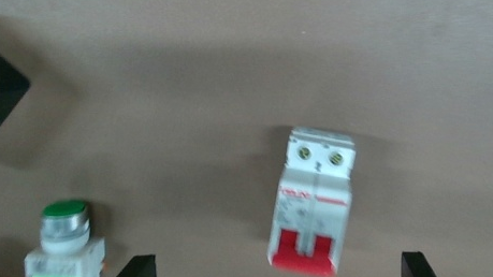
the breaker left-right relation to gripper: Right
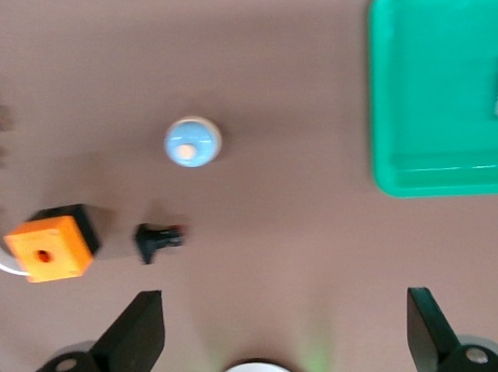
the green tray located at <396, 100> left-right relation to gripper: Right
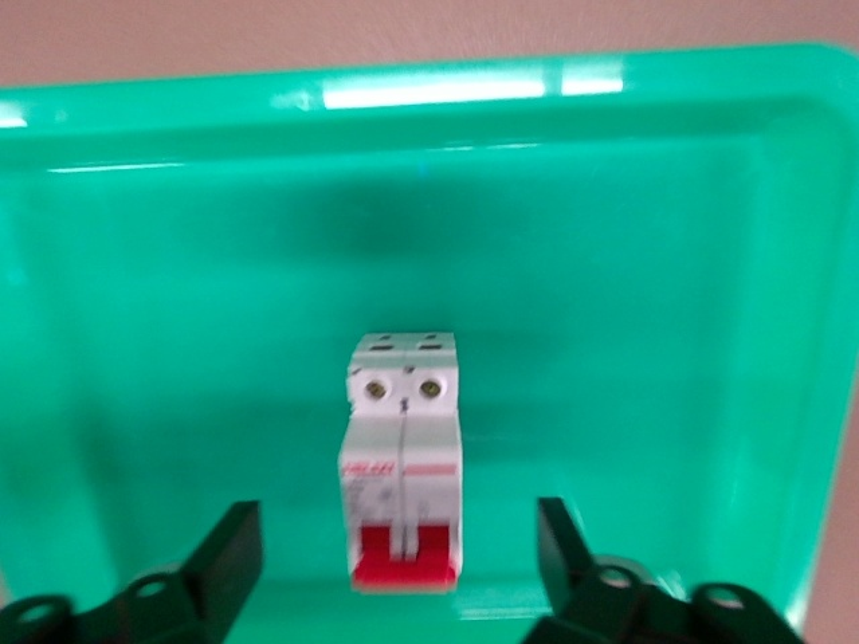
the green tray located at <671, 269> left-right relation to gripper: Right
